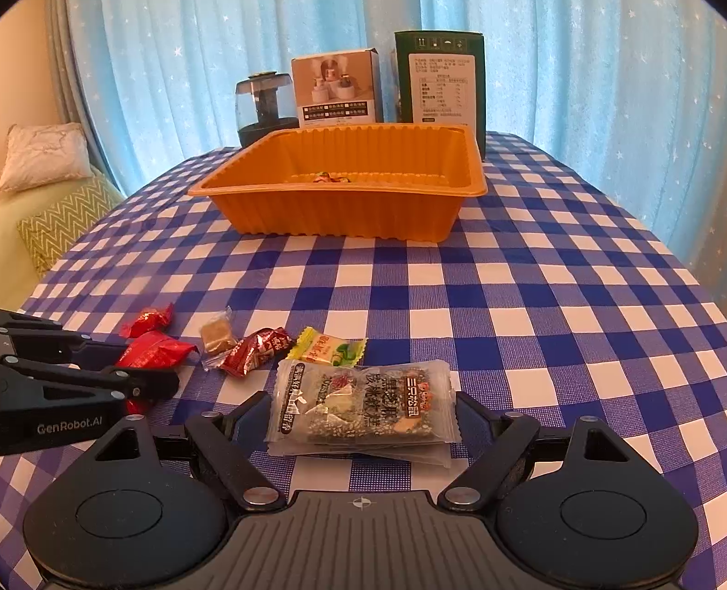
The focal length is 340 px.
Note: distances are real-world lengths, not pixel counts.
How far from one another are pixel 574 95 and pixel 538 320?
0.706m

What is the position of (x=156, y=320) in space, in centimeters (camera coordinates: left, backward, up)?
(15.5, -22.4, -1.7)

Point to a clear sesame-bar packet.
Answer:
(362, 409)

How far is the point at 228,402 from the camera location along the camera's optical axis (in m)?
0.181

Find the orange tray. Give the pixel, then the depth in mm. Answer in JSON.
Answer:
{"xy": [344, 212], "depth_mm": 289}

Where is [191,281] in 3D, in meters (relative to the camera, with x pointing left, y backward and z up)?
(0.156, -0.286, 0.014)

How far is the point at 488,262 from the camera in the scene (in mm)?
269

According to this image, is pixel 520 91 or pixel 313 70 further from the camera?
pixel 520 91

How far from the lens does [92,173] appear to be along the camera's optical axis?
3.318 feet

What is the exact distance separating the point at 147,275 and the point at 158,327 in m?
0.112

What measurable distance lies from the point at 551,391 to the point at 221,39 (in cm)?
108.6

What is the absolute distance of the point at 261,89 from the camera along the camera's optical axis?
0.535 meters

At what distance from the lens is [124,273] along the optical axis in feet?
1.032

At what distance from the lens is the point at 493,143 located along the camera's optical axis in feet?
1.867

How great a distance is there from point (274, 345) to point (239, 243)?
0.172m

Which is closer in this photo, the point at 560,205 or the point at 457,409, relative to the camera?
the point at 457,409

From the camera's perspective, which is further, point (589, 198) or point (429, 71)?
point (429, 71)

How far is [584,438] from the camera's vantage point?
0.067m

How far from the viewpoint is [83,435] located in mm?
93
